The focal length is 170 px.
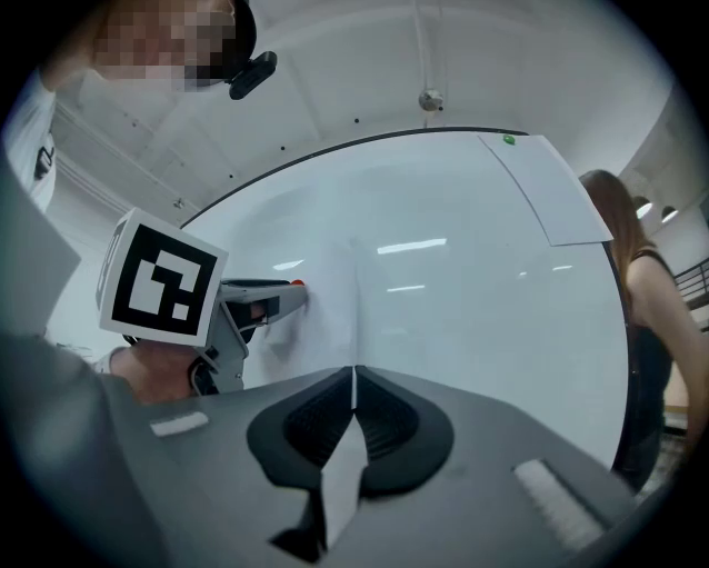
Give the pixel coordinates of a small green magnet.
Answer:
(508, 139)

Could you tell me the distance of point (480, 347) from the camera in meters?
0.151

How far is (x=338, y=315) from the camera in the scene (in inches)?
8.02

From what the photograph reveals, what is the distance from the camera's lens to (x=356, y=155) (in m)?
0.299

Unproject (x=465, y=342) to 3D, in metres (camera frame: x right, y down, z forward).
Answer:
(0.119, 0.064, 0.157)

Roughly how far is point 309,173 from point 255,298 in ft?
1.000

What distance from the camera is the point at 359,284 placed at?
209mm

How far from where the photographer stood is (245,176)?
2.021 metres

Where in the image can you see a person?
[649,331]

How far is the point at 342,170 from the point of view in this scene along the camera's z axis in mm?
291

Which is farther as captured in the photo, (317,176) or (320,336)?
(317,176)

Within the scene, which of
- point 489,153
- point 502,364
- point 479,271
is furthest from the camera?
point 489,153

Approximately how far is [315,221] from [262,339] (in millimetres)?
200

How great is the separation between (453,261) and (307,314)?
0.197 metres

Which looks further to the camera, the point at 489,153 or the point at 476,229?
the point at 489,153

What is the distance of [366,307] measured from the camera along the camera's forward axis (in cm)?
19.8

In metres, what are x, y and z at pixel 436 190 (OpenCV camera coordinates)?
(0.126, -0.144, 0.225)

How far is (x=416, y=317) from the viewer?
0.590 feet

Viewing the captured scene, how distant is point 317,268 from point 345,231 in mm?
68
